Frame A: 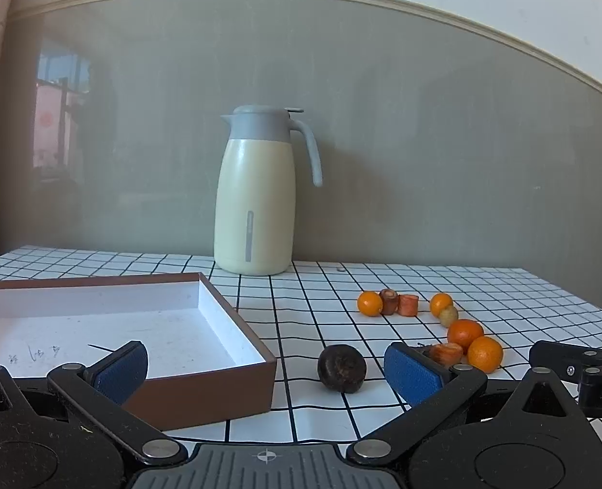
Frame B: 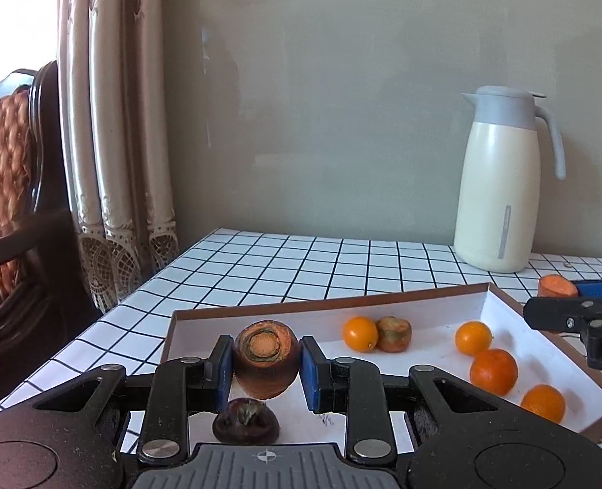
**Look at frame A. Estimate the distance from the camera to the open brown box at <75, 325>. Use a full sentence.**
The open brown box at <75, 325> lies at roughly 33.0 centimetres from the camera.

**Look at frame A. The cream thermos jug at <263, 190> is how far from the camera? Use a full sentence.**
The camera is separated from the cream thermos jug at <263, 190> by 55.4 centimetres.

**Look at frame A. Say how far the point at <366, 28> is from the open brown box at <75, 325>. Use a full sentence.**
The open brown box at <75, 325> lies at a distance from the point at <366, 28> of about 73.3 centimetres.

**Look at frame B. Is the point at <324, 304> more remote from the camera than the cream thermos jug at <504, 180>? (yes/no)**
no

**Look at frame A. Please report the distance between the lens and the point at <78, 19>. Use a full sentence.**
The distance between the lens and the point at <78, 19> is 55.7 centimetres.

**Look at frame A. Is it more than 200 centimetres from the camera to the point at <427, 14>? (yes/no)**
no

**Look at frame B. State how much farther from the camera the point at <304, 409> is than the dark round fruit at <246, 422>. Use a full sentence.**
Along the optical axis, the point at <304, 409> is offset behind the dark round fruit at <246, 422> by 4.3 centimetres.

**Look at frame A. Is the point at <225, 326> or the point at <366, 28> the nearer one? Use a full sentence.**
Comparing the point at <225, 326> with the point at <366, 28>, the nearer to the camera is the point at <225, 326>.

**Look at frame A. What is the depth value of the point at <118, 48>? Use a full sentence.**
The distance between the camera and the point at <118, 48> comes out to 58.9 centimetres.

